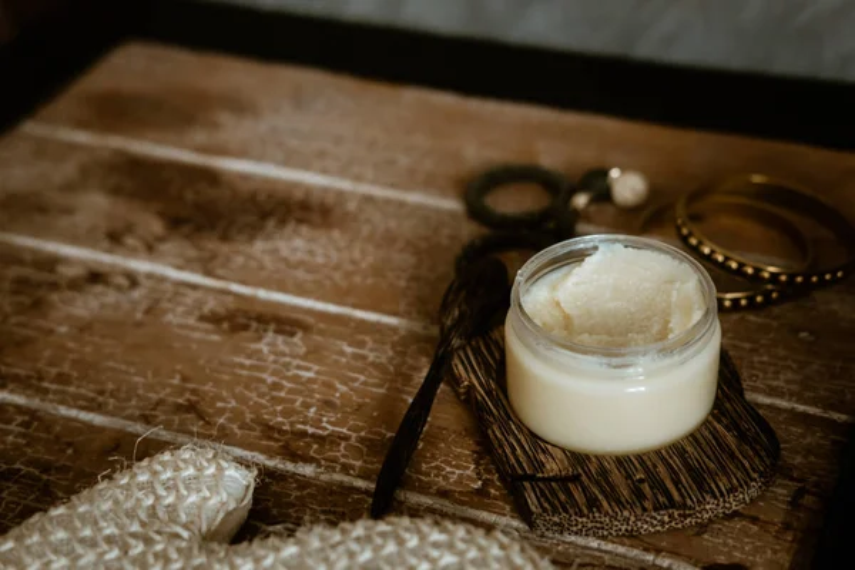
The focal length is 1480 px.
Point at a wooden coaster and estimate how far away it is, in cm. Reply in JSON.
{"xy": [620, 480], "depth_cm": 47.7}
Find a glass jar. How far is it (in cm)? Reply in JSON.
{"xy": [610, 375], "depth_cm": 46.9}
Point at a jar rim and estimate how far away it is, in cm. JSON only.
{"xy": [617, 351], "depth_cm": 46.4}
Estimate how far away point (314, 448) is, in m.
0.517
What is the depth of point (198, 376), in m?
0.550
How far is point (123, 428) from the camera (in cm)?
52.9
